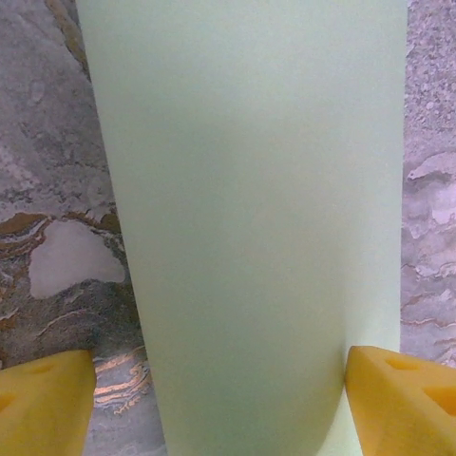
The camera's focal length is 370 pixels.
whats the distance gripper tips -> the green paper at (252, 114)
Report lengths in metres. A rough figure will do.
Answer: 0.06 m
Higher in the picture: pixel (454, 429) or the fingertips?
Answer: the fingertips
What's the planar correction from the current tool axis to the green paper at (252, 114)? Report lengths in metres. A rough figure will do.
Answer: right 0.01 m, then up 0.06 m
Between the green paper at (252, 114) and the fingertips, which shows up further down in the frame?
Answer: the fingertips
